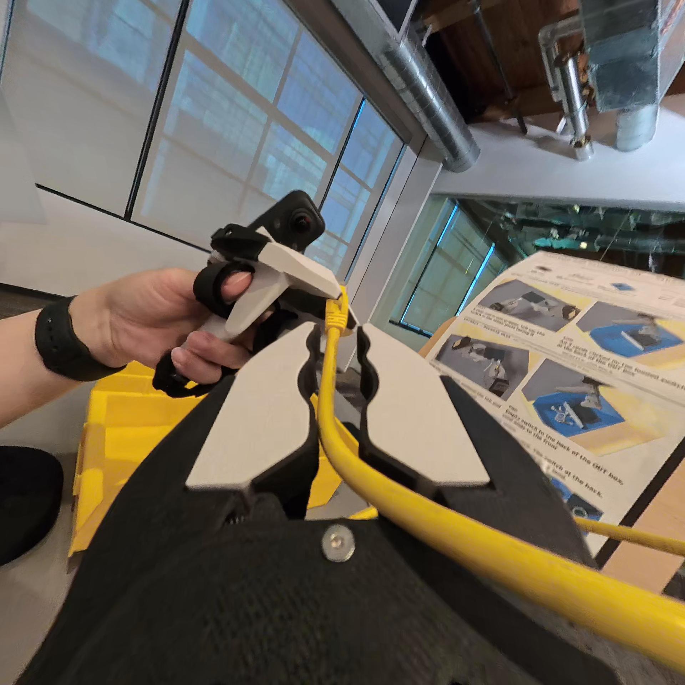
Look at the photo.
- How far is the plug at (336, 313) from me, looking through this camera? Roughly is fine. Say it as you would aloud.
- fifteen centimetres
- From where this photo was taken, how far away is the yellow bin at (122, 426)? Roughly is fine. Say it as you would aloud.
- thirty-nine centimetres
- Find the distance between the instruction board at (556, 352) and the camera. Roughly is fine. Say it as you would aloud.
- thirty-eight centimetres
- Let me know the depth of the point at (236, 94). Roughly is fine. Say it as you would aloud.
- two hundred thirty-four centimetres
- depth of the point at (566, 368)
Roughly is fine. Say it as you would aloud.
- thirty-seven centimetres
